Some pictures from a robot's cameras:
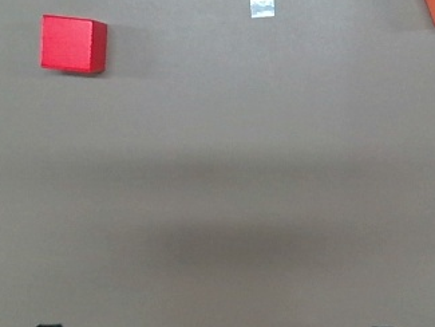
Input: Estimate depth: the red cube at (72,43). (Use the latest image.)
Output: roughly 492 millimeters
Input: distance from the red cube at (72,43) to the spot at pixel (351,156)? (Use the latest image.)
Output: roughly 302 millimeters
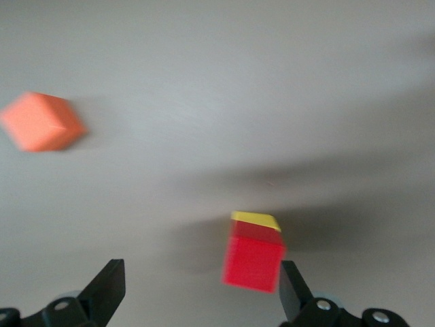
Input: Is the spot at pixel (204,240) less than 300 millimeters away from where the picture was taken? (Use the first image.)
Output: no
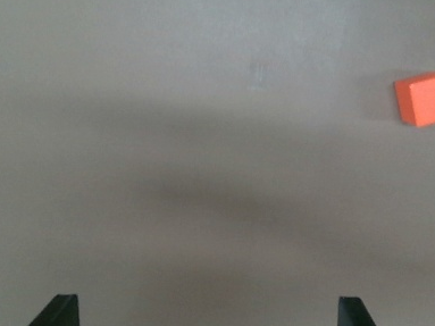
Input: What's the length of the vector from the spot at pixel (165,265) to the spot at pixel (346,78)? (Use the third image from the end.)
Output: roughly 281 millimeters
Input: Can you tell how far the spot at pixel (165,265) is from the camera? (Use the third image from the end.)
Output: roughly 580 millimeters
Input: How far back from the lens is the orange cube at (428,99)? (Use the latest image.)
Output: roughly 466 millimeters
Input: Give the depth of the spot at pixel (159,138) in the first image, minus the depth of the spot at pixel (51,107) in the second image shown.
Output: 259 millimeters
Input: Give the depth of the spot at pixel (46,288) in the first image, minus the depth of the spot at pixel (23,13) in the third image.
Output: 83 millimeters
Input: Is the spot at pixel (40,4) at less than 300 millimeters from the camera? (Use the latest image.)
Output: no
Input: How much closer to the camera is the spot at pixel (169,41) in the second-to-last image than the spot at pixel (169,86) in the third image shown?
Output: 207 millimeters
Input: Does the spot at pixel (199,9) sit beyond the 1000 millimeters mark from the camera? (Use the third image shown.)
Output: no
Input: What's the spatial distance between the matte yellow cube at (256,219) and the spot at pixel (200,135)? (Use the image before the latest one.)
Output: roughly 122 millimeters
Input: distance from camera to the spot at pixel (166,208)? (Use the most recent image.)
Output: roughly 558 millimeters
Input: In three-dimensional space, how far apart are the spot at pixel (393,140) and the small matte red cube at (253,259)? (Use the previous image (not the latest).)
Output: roughly 228 millimeters
